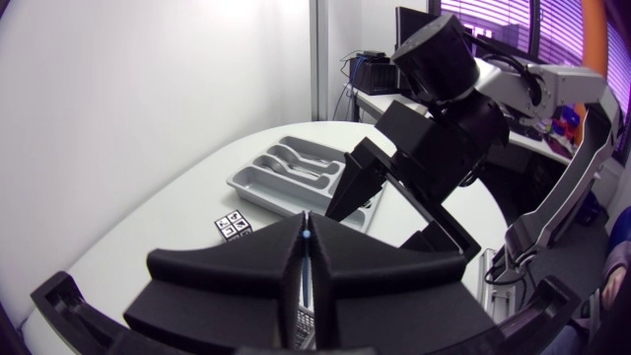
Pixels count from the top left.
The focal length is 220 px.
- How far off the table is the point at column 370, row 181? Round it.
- ~10 inches
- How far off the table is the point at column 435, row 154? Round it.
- ~13 inches
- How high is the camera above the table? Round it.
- ~16 inches
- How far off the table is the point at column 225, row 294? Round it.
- ~14 inches
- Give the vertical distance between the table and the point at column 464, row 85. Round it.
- ~14 inches
